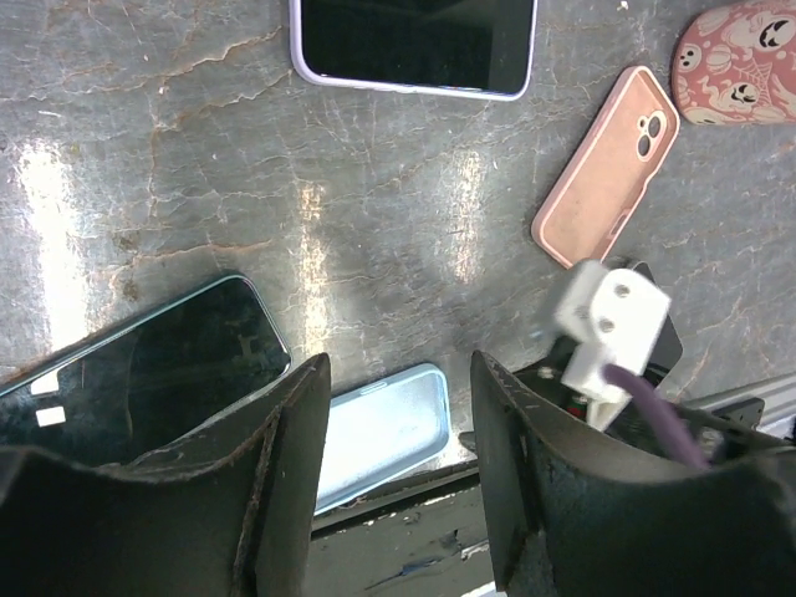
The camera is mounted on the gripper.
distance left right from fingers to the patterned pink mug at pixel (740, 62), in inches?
right by 9.2 inches
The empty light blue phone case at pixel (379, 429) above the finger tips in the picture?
no
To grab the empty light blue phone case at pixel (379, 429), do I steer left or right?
left
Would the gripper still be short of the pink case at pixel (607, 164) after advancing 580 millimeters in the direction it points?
no
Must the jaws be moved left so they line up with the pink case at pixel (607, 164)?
no
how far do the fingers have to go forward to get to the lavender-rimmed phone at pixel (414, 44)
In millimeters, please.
~200 millimeters
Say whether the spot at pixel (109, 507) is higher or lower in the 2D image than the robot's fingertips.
lower
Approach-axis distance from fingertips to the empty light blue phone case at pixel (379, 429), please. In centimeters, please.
~7.0 centimeters
